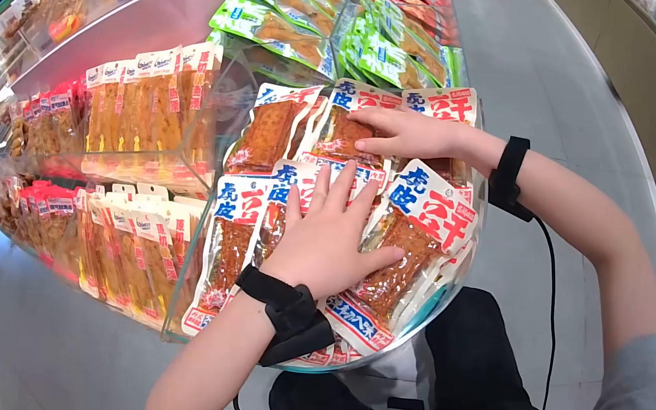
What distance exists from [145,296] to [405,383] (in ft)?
2.181

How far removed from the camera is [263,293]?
0.700 feet

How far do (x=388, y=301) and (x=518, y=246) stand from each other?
0.597 metres

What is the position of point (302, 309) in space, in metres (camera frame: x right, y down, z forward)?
(-0.018, 0.075, 0.213)

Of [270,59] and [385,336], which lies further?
[270,59]

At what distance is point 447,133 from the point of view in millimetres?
282

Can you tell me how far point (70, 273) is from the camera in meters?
0.425

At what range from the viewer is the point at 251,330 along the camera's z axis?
206 millimetres

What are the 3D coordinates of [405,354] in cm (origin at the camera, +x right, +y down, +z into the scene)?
(21.0, 40.0, 74.6)

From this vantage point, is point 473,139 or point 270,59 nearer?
point 473,139

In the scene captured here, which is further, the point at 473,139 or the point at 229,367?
the point at 473,139

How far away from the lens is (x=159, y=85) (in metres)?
0.315

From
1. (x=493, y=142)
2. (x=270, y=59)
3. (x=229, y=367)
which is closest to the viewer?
(x=229, y=367)

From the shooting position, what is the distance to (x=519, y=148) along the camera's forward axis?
0.823ft

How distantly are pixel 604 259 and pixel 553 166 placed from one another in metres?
0.097

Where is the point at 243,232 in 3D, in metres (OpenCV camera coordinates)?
(-0.090, 0.029, 0.320)

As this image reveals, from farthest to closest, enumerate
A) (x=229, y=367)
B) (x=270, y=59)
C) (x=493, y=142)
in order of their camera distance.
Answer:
1. (x=270, y=59)
2. (x=493, y=142)
3. (x=229, y=367)

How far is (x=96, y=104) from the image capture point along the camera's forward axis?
0.381m

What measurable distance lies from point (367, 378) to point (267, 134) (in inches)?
26.06

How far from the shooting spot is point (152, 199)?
36.9cm

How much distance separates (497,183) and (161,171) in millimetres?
387

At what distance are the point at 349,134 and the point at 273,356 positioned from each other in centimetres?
25.0

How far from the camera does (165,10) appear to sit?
1.003 ft
